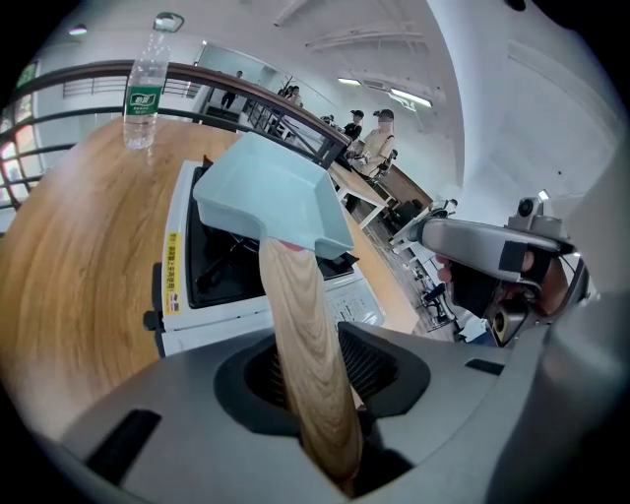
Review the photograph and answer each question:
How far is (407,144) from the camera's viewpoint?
3.23 m

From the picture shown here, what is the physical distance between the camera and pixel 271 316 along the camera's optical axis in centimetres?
12.1

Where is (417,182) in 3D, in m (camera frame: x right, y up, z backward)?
(2.705, 1.808, -3.281)

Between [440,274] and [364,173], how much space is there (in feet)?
6.81

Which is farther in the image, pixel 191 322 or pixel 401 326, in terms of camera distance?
pixel 401 326

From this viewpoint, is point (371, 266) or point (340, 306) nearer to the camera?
point (340, 306)

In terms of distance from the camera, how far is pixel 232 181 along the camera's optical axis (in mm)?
145

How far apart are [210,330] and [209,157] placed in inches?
18.52

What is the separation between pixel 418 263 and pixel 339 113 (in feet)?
17.83

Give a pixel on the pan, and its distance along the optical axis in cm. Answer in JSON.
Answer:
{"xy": [272, 193], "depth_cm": 17.7}

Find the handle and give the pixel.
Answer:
(300, 336)

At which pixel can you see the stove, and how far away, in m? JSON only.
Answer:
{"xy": [182, 284], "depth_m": 0.094}

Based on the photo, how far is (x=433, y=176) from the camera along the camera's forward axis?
2964 millimetres

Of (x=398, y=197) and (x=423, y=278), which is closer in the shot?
(x=423, y=278)

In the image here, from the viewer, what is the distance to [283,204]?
0.18 m

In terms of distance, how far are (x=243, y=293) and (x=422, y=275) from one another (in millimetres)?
3844

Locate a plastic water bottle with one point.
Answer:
(146, 83)

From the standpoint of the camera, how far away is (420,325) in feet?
6.34

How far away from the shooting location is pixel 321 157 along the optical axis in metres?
1.06

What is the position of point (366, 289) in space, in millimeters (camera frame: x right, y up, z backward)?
(79, -61, -219)

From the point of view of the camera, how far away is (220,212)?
10.9cm
